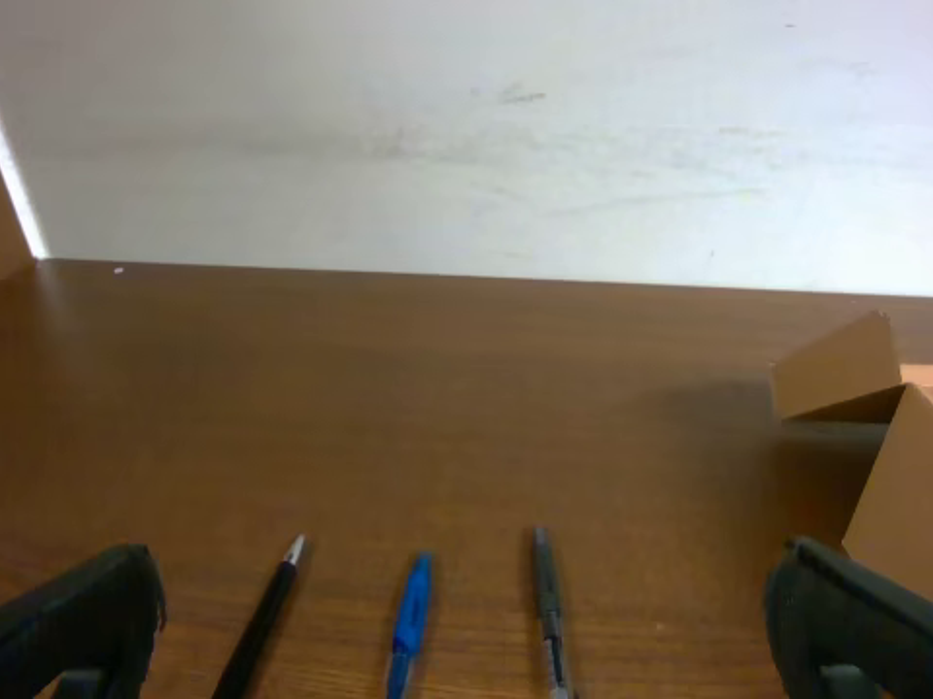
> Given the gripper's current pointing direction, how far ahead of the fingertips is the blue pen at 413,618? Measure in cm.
13 centimeters from the fingertips.
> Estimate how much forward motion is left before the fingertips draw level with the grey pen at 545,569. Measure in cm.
About 16 centimeters along the axis.
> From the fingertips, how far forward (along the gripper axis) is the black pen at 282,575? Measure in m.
Still 0.15 meters.
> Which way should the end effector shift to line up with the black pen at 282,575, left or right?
The answer is left.
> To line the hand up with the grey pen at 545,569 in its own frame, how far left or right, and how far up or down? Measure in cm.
Go 4 centimeters right and 16 centimeters down.
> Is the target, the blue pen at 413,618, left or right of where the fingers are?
Going by the photo, left.
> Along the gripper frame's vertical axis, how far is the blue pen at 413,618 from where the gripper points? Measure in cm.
Shift 16 centimeters down.
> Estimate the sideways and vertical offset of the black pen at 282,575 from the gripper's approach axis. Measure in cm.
You'd move 9 centimeters left and 16 centimeters down.
